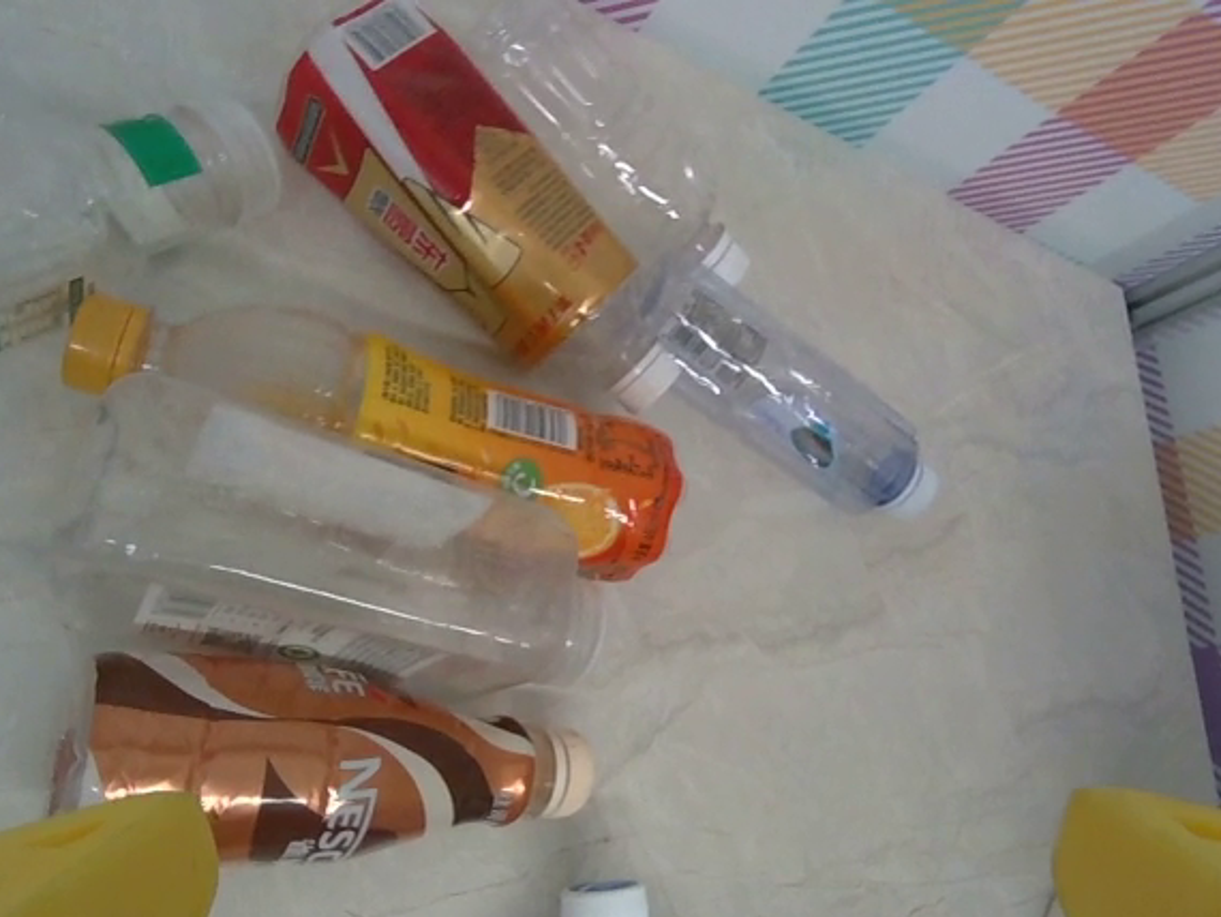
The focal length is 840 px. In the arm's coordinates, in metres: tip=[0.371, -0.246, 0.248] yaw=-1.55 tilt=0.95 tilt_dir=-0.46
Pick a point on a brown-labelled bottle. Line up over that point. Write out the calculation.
Brown-labelled bottle: pixel (296, 783)
Going straight down, the gripper lands at: (290, 833)
Offset right in the image ≈ -0.001 m
Offset up in the image ≈ 0.012 m
Image right, in the arm's axes = (cos(yaw), sin(yaw)) = (cos(-1.55), sin(-1.55)) = (0.021, -1.000)
Image up, in the arm's axes = (-sin(yaw), cos(yaw)) = (1.000, 0.021)
Move = offset right × image right + offset up × image up = -0.001 × (0.021, -1.000) + 0.012 × (1.000, 0.021) = (0.012, 0.001) m
Target = tip + move = (0.371, -0.246) + (0.012, 0.001) = (0.383, -0.245) m
Length of the move = √(0.012² + 0.001²) = 0.012 m
Lined up before moving (within 0.02 m)? 0.012 < 0.02, so yes
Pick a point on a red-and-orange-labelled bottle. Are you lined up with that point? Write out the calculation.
Red-and-orange-labelled bottle: pixel (459, 183)
Going straight down, the gripper lands at: (290, 833)
Offset right in the image ≈ 0.029 m
Offset up in the image ≈ 0.221 m
Image right, in the arm's axes = (cos(yaw), sin(yaw)) = (cos(-1.55), sin(-1.55)) = (0.021, -1.000)
Image up, in the arm's axes = (-sin(yaw), cos(yaw)) = (1.000, 0.021)
Move = offset right × image right + offset up × image up = 0.029 × (0.021, -1.000) + 0.221 × (1.000, 0.021) = (0.222, -0.024) m
Target = tip + move = (0.371, -0.246) + (0.222, -0.024) = (0.593, -0.270) m
Length of the move = √(0.222² + (-0.024)²) = 0.223 m
Lined up (within 0.02 m)? 0.223 ≥ 0.02, so no
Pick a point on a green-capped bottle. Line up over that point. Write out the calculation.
Green-capped bottle: pixel (106, 191)
Going straight down, the gripper lands at: (290, 833)
Offset right in the image ≈ -0.076 m
Offset up in the image ≈ 0.182 m
Image right, in the arm's axes = (cos(yaw), sin(yaw)) = (cos(-1.55), sin(-1.55)) = (0.021, -1.000)
Image up, in the arm's axes = (-sin(yaw), cos(yaw)) = (1.000, 0.021)
Move = offset right × image right + offset up × image up = -0.076 × (0.021, -1.000) + 0.182 × (1.000, 0.021) = (0.180, 0.080) m
Target = tip + move = (0.371, -0.246) + (0.180, 0.080) = (0.551, -0.166) m
Length of the move = √(0.180² + 0.080²) = 0.197 m
Lined up before moving (within 0.02 m)? 0.197 ≥ 0.02, so no
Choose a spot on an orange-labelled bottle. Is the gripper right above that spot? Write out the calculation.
Orange-labelled bottle: pixel (446, 429)
Going straight down, the gripper lands at: (290, 833)
Offset right in the image ≈ 0.032 m
Offset up in the image ≈ 0.124 m
Image right, in the arm's axes = (cos(yaw), sin(yaw)) = (cos(-1.55), sin(-1.55)) = (0.021, -1.000)
Image up, in the arm's axes = (-sin(yaw), cos(yaw)) = (1.000, 0.021)
Move = offset right × image right + offset up × image up = 0.032 × (0.021, -1.000) + 0.124 × (1.000, 0.021) = (0.125, -0.029) m
Target = tip + move = (0.371, -0.246) + (0.125, -0.029) = (0.496, -0.275) m
Length of the move = √(0.125² + (-0.029)²) = 0.128 m
Lined up (within 0.02 m)? 0.128 ≥ 0.02, so no
